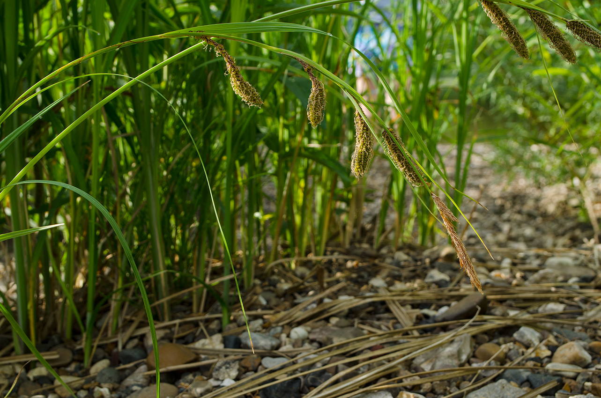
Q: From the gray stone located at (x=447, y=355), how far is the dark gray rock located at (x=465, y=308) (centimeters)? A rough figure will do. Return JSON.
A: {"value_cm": 7}
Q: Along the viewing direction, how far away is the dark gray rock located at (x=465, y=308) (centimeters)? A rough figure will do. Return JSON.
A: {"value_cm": 55}
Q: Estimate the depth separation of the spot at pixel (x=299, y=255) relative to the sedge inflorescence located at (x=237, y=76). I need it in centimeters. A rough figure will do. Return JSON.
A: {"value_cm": 41}
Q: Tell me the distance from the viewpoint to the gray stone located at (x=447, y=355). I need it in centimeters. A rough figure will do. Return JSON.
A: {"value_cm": 50}
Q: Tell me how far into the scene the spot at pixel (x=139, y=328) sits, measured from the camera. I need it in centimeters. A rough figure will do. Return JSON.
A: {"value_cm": 56}
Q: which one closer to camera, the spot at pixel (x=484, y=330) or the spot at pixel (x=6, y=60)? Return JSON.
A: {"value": "spot at pixel (x=6, y=60)"}
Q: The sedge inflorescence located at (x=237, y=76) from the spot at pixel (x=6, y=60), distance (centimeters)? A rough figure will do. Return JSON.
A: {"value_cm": 24}
